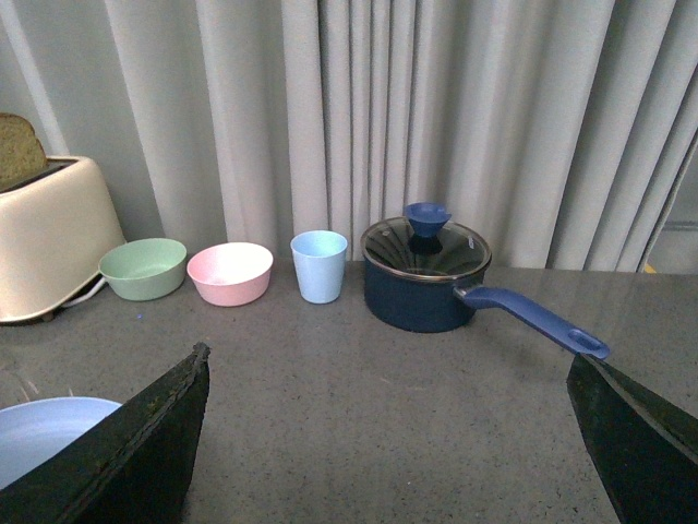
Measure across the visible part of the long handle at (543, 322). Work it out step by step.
Real size ≈ 18.2 cm
Endpoints: (457, 283), (610, 352)
Apparent size = sqrt((610 - 457)^2 + (352 - 283)^2) = 168 px
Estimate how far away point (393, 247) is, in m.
0.572
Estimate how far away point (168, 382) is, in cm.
8.4
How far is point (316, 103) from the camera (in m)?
0.579
